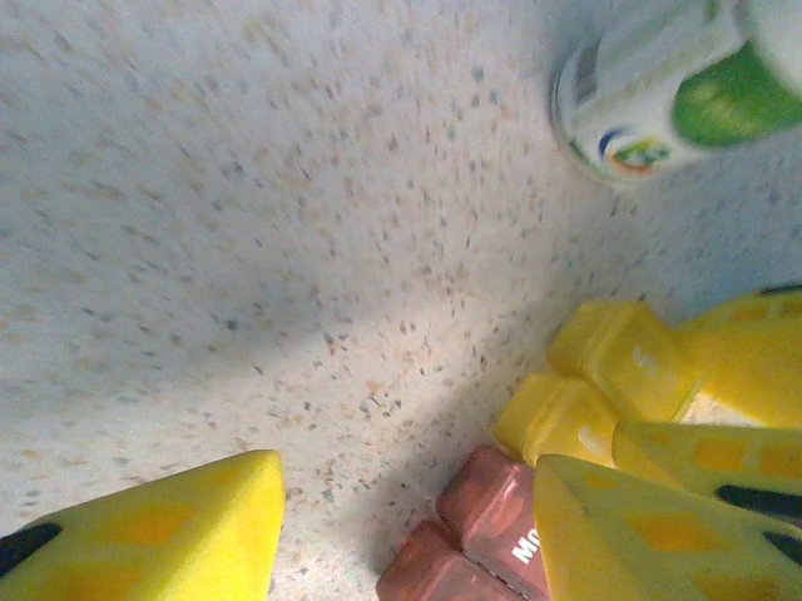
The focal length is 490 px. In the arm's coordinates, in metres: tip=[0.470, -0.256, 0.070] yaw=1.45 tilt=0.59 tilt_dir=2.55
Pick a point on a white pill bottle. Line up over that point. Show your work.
White pill bottle: pixel (689, 80)
Going straight down, the gripper lands at: (354, 422)
Error right in the picture ~ 0.070 m
Error up in the picture ~ 0.087 m
Picture right, in the arm's axes = (cos(yaw), sin(yaw)) = (cos(1.45), sin(1.45)) = (0.121, 0.993)
Picture up, in the arm's axes = (-sin(yaw), cos(yaw)) = (-0.993, 0.121)
Move = error right * picture right + error up * picture up = 0.070 * (0.121, 0.993) + 0.087 * (-0.993, 0.121) = (-0.078, 0.080) m
New position = tip + move = (0.470, -0.256) + (-0.078, 0.080) = (0.392, -0.176) m
Distance to move = sqrt((-0.078)**2 + 0.080**2) = 0.112 m
Lined up to begin with (within 0.02 m)? 0.112 >= 0.02, so no
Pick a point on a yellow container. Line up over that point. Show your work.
Yellow container: pixel (555, 413)
Going straight down, the gripper lands at: (354, 422)
Error right in the picture ~ 0.052 m
Error up in the picture ~ 0.004 m
Picture right, in the arm's axes = (cos(yaw), sin(yaw)) = (cos(1.45), sin(1.45)) = (0.121, 0.993)
Picture up, in the arm's axes = (-sin(yaw), cos(yaw)) = (-0.993, 0.121)
Move = error right * picture right + error up * picture up = 0.052 * (0.121, 0.993) + 0.004 * (-0.993, 0.121) = (0.002, 0.052) m
New position = tip + move = (0.470, -0.256) + (0.002, 0.052) = (0.472, -0.204) m
Distance to move = sqrt(0.002**2 + 0.052**2) = 0.052 m
Lined up to begin with (within 0.02 m)? 0.052 >= 0.02, so no
